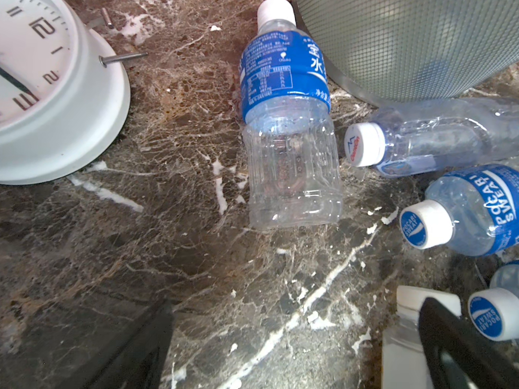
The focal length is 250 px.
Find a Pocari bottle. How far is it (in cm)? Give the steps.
Position in the image: (290, 140)
Endpoints: (242, 115), (329, 108)
Apparent span = sqrt((329 - 242)^2 + (115 - 108)^2) = 87 px
Actual span: about 5.7 cm
Depth = focal length * actual span / apparent span = 250 * 5.7 / 87 = 16.4 cm
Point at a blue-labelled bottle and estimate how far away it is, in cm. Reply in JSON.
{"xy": [489, 206], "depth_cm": 17.5}
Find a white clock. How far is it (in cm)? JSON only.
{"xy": [36, 103], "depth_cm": 13.8}
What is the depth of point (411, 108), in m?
0.195
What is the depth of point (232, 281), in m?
0.179
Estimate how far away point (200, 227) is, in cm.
18.3
